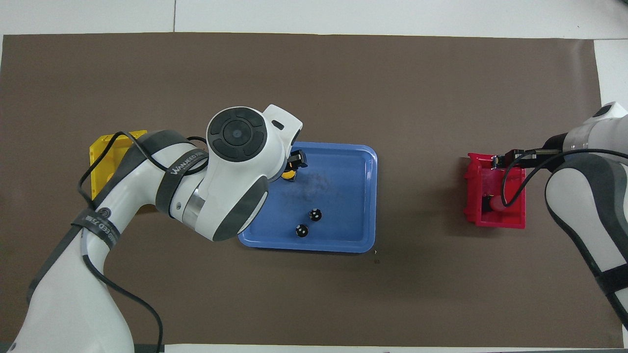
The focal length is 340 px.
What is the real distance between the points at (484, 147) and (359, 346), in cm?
58.9
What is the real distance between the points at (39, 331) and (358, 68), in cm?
80.9
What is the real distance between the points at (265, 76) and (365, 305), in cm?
63.4
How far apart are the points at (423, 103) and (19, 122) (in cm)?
105.8
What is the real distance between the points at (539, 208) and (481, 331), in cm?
33.8
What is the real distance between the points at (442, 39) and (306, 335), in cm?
83.5
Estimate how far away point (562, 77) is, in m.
0.88
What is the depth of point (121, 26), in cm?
91.2
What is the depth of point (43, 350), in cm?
29.5
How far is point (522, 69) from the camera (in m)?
0.89
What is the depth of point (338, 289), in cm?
82.3
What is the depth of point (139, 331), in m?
0.81
